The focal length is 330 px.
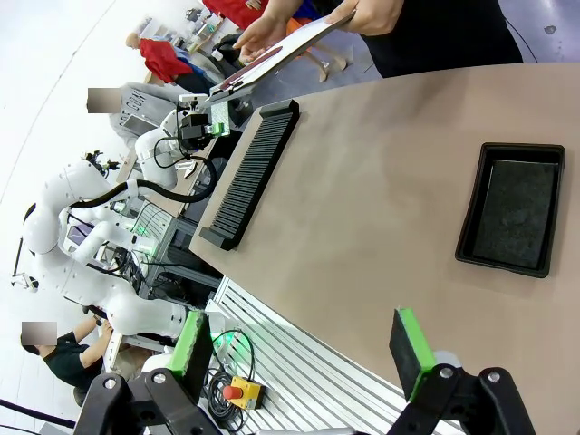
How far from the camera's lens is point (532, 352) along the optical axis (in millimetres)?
298

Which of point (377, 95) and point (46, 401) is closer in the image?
point (377, 95)

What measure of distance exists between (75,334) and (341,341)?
267.1 cm

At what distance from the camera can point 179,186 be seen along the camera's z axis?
2.063 m

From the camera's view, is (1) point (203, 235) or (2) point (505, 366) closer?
(2) point (505, 366)

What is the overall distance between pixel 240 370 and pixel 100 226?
1462 millimetres

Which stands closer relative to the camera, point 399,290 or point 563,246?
point 563,246

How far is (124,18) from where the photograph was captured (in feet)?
12.421

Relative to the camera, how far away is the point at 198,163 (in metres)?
1.982

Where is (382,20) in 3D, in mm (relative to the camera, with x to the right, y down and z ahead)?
(157, -352, 472)

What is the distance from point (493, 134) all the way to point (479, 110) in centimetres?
6.5

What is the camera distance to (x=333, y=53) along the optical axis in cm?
263.5

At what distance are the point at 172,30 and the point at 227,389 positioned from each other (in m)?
5.186

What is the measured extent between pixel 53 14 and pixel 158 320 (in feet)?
16.792

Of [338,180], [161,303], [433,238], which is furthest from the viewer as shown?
[161,303]

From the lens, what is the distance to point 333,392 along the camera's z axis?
2.165ft

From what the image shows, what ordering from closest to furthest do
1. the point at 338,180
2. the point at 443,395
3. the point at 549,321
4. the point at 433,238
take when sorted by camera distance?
1. the point at 443,395
2. the point at 549,321
3. the point at 433,238
4. the point at 338,180

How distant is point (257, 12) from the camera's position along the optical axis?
6.968 ft

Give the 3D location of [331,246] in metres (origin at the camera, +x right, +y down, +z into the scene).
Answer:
(0.077, 0.044, 0.636)

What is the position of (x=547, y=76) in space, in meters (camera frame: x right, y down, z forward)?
(0.437, -0.252, 0.391)

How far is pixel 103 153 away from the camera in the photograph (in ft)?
13.524

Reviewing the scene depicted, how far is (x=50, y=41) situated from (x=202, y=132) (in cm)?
478.1

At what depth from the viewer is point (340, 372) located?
0.673 m
